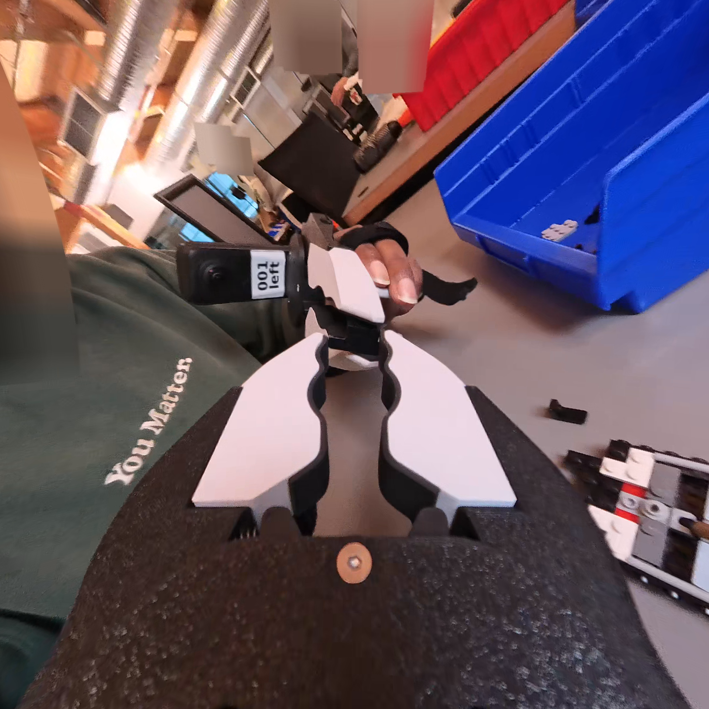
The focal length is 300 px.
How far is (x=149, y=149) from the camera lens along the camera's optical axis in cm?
459.0

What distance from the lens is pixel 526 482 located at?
6.6cm

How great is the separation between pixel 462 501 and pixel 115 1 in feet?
14.638

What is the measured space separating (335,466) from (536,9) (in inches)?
31.66

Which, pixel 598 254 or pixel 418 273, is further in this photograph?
pixel 418 273

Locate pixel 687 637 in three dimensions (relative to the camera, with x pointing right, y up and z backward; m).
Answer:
(0.118, -0.101, -0.106)

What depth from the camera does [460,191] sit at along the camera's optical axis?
30.9 centimetres

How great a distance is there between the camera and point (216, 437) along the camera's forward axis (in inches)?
3.02

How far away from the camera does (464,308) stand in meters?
0.304

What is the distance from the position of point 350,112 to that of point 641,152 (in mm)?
2665

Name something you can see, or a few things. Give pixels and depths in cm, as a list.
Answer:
- grey worktop (518, 345): 23.1 cm
- brick car (652, 510): 12.2 cm
- blue bin (575, 173): 30.7 cm

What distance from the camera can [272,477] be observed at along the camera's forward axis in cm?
6.7

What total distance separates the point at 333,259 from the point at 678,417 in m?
0.186

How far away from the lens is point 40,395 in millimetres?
231

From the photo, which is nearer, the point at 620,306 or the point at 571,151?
the point at 620,306

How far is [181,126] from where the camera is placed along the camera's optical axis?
14.905ft

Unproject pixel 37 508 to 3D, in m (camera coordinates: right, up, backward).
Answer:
(-0.211, -0.102, -0.198)

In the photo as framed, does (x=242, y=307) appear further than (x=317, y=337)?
Yes
